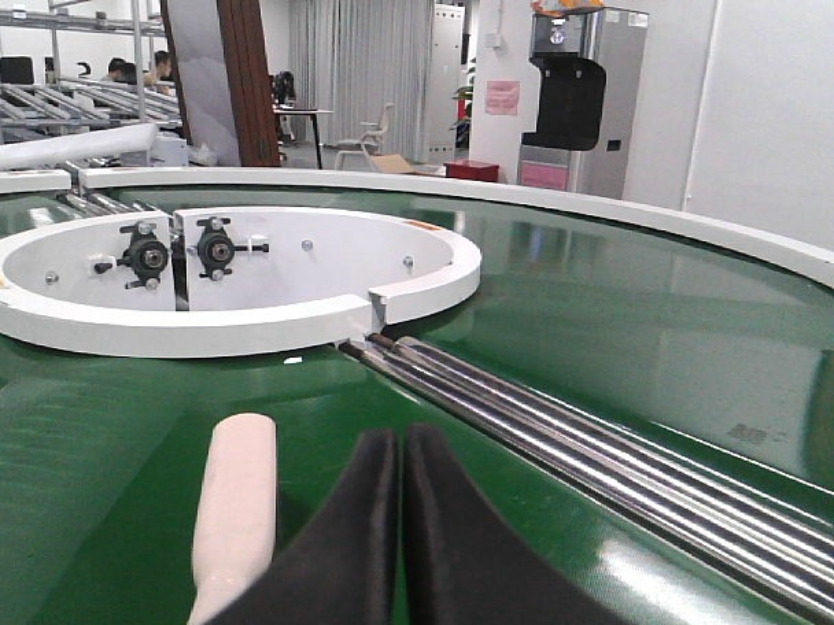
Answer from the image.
[request] To center the gripper's aim on the broom, which vertical direction in the camera picture?
[reply] down
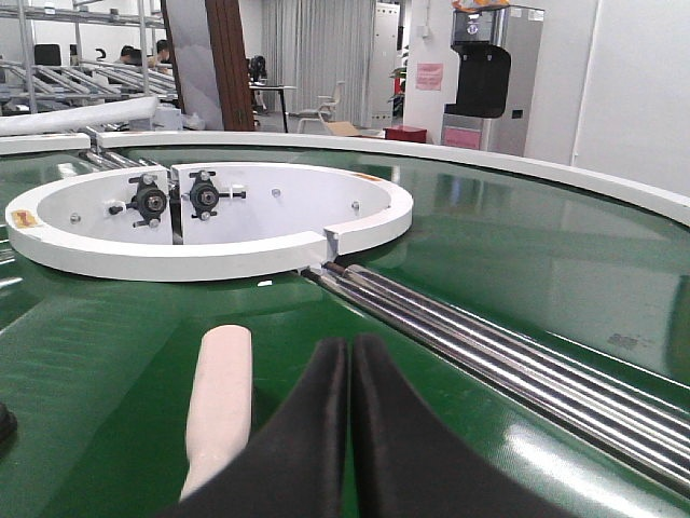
[request] To center the gripper's aim on the broom, which vertical direction in the camera picture?
[reply] down
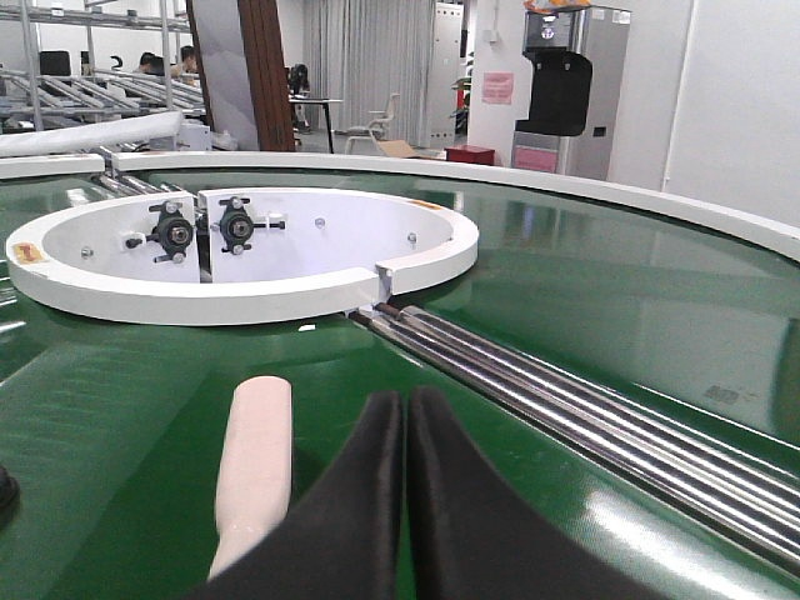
[request] To center the gripper's aim on the broom, which vertical direction in the camera picture?
[reply] down
